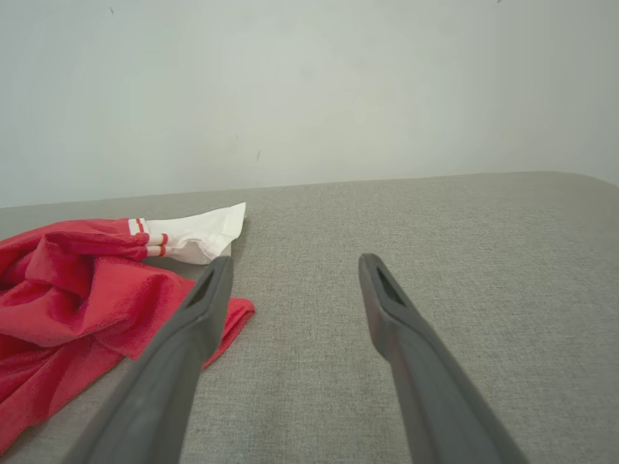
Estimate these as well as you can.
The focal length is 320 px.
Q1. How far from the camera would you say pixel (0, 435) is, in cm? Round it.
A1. Depth: 15 centimetres.

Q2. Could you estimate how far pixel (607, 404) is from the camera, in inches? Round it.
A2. Pixel (607, 404) sits about 6 inches away.

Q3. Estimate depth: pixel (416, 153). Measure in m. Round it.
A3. Estimated at 0.57 metres.

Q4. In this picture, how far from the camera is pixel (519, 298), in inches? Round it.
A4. Roughly 9 inches from the viewpoint.

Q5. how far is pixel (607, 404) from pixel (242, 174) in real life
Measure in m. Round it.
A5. Somewhere around 0.57 metres.

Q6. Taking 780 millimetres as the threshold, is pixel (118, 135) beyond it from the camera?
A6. Nope

